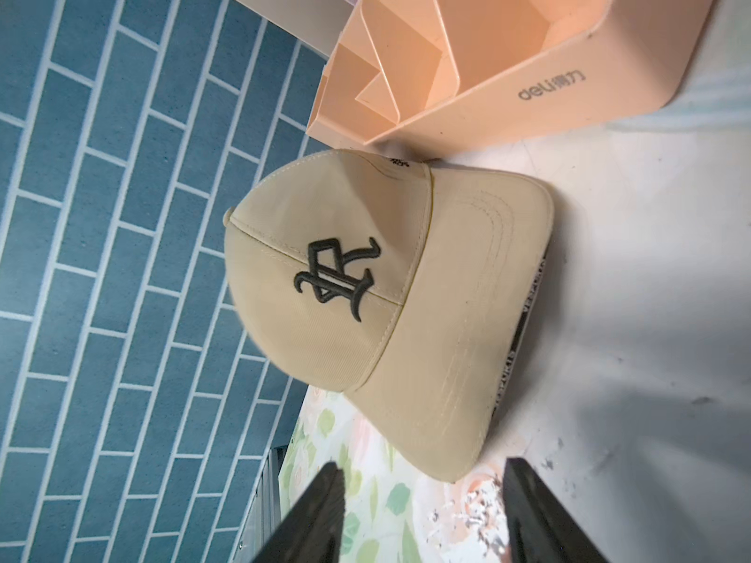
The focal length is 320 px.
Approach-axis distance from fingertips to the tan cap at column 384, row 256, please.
110 mm.

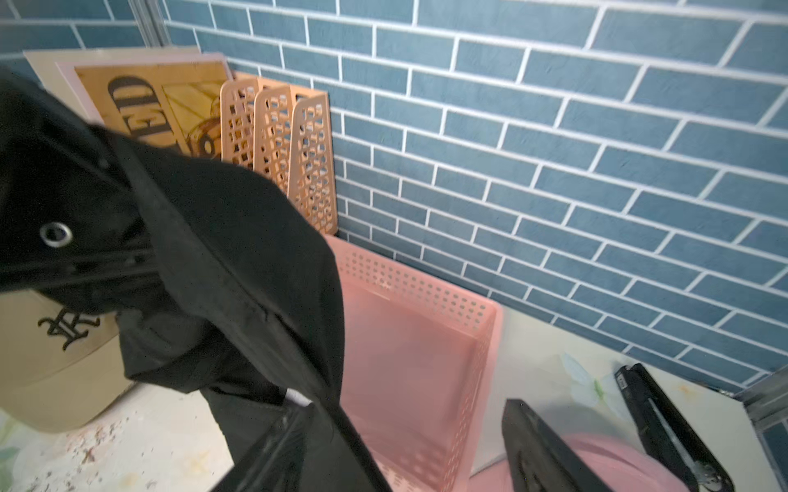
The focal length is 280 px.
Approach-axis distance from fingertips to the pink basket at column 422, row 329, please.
322 mm.

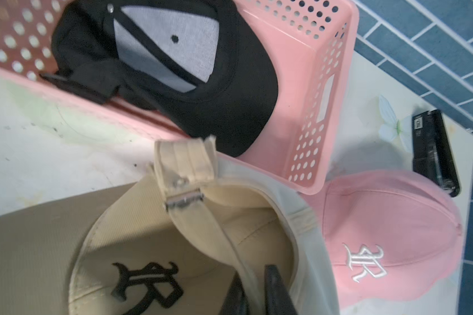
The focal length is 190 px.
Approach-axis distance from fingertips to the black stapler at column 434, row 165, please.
251 mm.

